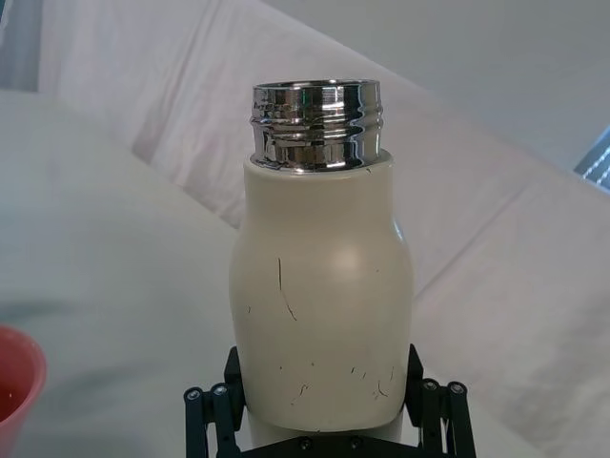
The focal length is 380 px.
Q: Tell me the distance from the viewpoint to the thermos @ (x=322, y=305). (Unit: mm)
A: 117
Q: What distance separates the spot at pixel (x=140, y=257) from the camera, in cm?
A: 42.7
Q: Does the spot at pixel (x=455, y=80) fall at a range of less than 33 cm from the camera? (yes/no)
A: no
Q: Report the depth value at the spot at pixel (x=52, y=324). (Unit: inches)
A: 12.0
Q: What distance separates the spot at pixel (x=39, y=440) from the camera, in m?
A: 0.234
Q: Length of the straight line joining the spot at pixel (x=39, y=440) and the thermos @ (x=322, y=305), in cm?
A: 23.6
